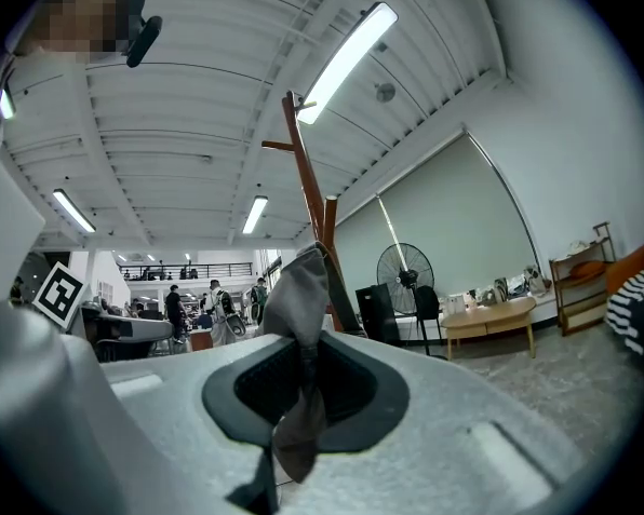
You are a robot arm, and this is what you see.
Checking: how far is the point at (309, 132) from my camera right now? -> Depth: 164 cm.
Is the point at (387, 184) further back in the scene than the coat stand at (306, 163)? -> yes
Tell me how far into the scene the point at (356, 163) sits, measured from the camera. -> I'd say 233 cm.
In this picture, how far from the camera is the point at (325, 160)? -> It's 215 cm away.
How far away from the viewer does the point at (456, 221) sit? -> It's roughly 180 cm from the lens.
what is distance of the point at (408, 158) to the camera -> 201 cm or so.
